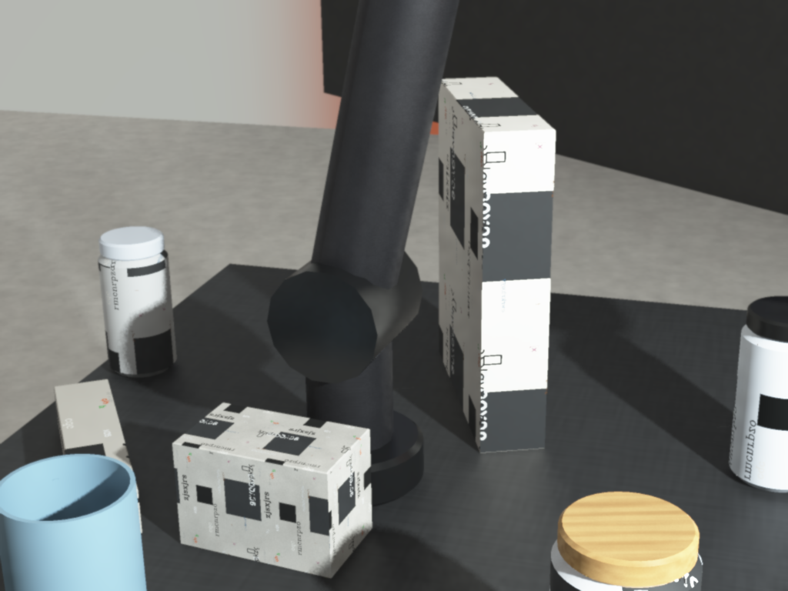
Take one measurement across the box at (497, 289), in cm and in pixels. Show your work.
Actual span ~ 32.0 cm
Opposite edges: (497, 78), (497, 451)
Span in the image = 451 - 78 = 373 px
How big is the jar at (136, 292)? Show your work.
Actual span ~ 13.5 cm
Opposite edges: (130, 227), (144, 376)
Span in the image = sqrt((144 - 130)**2 + (376 - 227)**2) = 150 px
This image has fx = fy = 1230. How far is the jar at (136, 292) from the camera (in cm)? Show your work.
Depth = focal length * actual span / span in the image = 1230 * 13.5 / 150 = 110.7 cm
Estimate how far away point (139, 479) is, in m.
0.945
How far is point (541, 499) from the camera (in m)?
0.909
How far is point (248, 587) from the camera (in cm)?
80.8
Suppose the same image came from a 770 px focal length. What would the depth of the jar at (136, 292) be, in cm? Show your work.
Depth = focal length * actual span / span in the image = 770 * 13.5 / 150 = 69.3 cm
